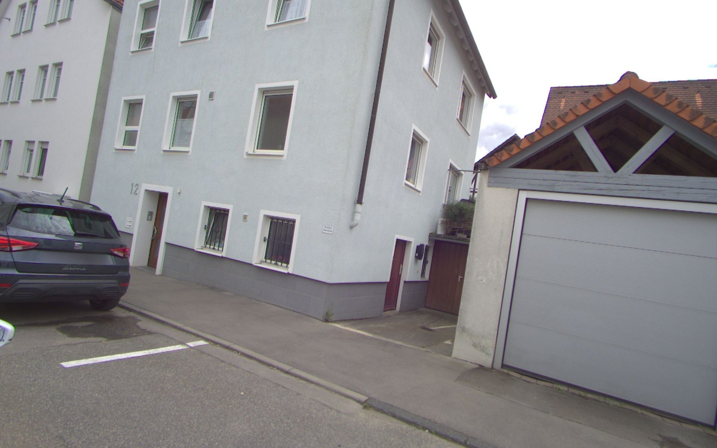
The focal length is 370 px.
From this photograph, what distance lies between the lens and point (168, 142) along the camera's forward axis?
31.3ft

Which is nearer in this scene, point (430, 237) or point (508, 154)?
point (508, 154)

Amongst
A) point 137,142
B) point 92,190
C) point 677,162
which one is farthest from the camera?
point 92,190

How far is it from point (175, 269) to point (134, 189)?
109 inches

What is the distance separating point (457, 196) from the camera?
1297 centimetres

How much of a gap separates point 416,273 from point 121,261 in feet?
23.2

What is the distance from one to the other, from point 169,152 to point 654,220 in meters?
9.92

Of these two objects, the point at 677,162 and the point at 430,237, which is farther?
the point at 430,237

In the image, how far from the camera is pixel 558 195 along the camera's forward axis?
16.7 feet

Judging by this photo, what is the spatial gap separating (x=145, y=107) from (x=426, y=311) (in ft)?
31.5

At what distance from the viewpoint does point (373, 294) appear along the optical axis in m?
8.20

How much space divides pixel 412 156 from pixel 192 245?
592cm

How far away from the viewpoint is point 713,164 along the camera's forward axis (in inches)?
190

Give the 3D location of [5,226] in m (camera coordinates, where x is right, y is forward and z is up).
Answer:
(-4.14, 4.30, 0.09)

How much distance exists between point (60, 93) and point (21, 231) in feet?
38.1

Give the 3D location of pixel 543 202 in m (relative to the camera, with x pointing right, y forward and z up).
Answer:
(2.63, 5.29, 0.43)

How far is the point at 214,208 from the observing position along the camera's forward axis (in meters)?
8.57

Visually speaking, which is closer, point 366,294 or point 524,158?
point 524,158

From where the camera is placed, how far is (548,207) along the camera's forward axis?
5248 mm

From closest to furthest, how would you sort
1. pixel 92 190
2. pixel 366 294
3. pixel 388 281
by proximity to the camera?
pixel 366 294
pixel 388 281
pixel 92 190

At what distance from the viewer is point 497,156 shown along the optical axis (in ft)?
17.5

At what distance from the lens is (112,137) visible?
10.8 m

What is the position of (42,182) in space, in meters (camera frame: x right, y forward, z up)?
(-11.06, 12.82, 1.75)
